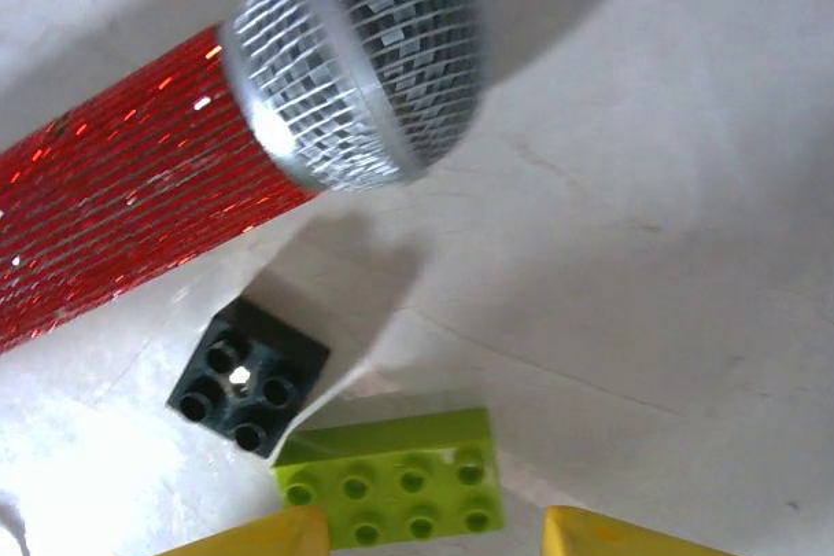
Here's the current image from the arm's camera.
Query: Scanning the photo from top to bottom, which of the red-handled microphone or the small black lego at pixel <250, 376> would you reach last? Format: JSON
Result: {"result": "the small black lego"}
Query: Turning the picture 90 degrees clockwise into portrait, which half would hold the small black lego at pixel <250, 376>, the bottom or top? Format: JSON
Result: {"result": "top"}
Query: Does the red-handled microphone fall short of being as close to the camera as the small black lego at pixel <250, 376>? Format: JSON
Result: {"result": "no"}
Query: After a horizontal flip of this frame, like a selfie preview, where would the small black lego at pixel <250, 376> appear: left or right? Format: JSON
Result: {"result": "right"}
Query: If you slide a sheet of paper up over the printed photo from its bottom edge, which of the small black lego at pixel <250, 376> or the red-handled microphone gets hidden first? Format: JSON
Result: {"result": "the small black lego"}
